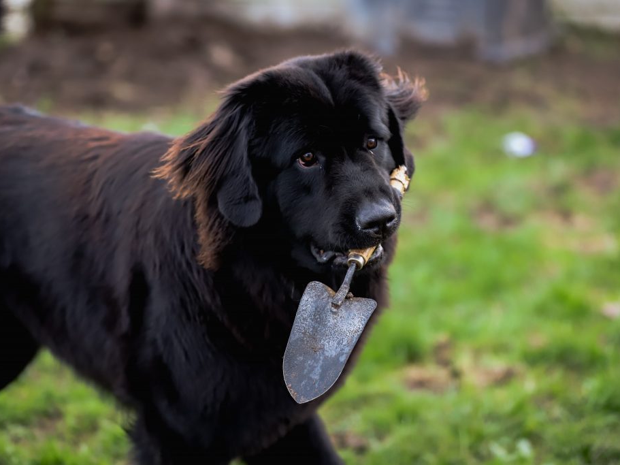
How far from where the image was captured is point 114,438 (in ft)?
11.9

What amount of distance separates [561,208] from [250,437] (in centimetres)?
375

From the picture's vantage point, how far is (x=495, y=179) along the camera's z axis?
5801mm

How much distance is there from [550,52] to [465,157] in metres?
2.70

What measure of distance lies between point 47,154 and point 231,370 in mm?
1153

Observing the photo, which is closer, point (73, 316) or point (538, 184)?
point (73, 316)

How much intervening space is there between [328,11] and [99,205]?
5970 mm

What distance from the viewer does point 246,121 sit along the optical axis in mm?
2493

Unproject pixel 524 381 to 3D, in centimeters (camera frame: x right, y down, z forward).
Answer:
(115, 80, 393)

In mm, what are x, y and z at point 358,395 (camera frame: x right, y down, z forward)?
(259, 874, 3949)

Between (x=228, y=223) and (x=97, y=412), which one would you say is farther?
(x=97, y=412)

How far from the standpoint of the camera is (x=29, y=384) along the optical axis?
408 centimetres

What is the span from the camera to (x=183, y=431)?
2.64 meters

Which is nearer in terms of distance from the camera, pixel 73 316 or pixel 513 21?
pixel 73 316

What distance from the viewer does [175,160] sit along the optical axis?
2.57 metres

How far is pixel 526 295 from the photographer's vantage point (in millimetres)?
4627

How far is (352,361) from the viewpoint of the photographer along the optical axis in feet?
9.15

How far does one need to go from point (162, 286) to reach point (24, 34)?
5.79 m

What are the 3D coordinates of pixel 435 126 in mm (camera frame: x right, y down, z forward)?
(1115, -945, 6558)

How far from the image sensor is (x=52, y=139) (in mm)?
3005

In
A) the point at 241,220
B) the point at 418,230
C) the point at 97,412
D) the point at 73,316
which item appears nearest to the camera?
the point at 241,220

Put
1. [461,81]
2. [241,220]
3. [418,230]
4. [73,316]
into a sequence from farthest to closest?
[461,81]
[418,230]
[73,316]
[241,220]

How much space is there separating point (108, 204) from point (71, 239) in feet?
0.65
